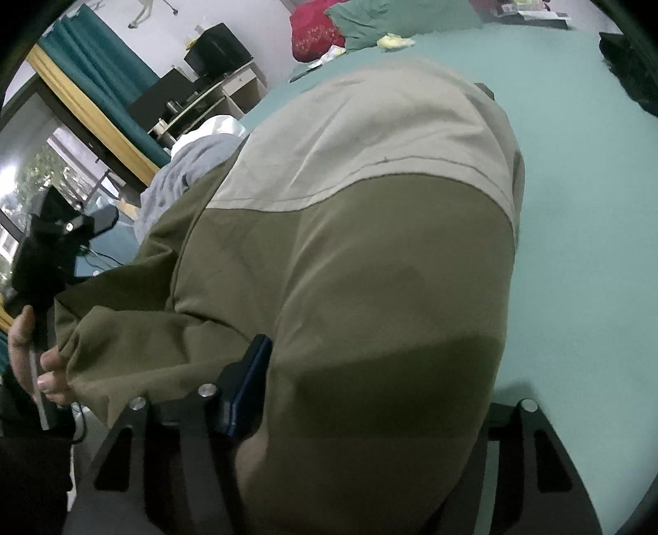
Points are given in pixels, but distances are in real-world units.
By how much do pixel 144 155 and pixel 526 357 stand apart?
1882 mm

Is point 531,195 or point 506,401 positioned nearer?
point 506,401

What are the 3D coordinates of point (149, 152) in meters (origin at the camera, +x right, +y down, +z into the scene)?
(-1.168, -0.805, 1.170)

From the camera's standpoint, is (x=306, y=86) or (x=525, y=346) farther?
(x=306, y=86)

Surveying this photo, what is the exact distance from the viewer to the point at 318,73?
0.760 meters

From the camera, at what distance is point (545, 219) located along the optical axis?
0.136 meters

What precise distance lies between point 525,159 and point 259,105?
108.6 cm

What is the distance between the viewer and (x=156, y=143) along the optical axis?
1.179 m

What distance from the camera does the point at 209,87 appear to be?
1215mm

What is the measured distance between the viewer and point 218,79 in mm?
1239

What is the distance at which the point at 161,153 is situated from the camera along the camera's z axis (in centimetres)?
121.7

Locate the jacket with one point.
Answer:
(370, 247)

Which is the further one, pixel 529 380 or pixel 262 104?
pixel 262 104

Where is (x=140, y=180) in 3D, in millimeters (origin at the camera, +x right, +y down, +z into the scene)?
(-1354, -689, 1327)

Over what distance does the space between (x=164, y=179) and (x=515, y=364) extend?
0.568 meters

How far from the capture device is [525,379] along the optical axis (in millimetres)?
104

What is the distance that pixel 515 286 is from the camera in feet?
0.433

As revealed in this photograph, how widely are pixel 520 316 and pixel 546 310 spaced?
1.9 cm
